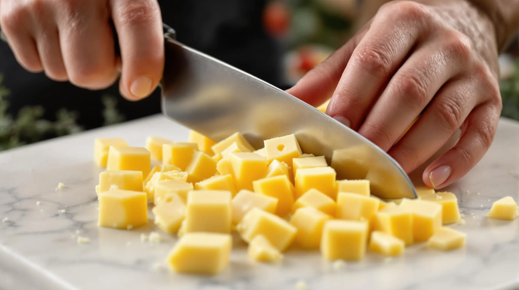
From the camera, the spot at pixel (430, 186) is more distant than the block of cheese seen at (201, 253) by 3 in.
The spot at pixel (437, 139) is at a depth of 16 in.
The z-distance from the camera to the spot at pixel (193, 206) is 13 in.
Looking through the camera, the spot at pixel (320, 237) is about 13 in away.
